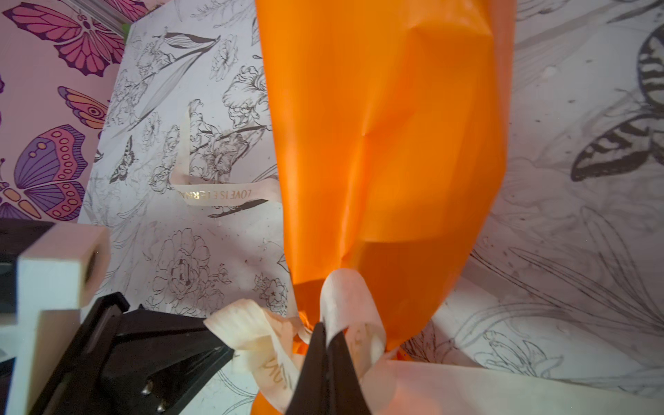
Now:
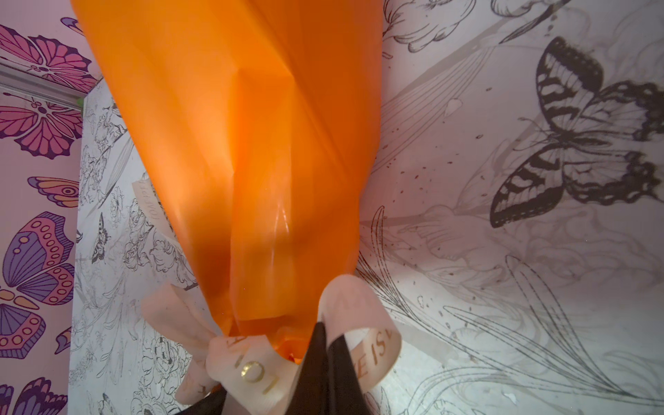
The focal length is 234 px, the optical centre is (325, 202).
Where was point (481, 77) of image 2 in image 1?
[582, 50]
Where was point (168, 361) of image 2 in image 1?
[186, 283]
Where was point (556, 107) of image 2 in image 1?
[654, 83]
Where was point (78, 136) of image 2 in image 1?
[115, 61]
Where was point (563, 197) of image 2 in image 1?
[648, 161]
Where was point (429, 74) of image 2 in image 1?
[529, 42]
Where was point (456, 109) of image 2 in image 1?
[552, 75]
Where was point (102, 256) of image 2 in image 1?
[123, 177]
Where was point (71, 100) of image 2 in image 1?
[117, 24]
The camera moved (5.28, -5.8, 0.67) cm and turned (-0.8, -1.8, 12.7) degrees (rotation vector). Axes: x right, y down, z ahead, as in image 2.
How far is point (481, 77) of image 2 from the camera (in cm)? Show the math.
Match in image 1: (582, 50)
Lens distortion: small, but non-square pixels can throw off triangulation
Depth: about 13.2 cm
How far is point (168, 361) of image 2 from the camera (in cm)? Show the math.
Match in image 1: (186, 283)
Lens distortion: small, but non-square pixels can throw off triangulation
Depth: about 27.6 cm
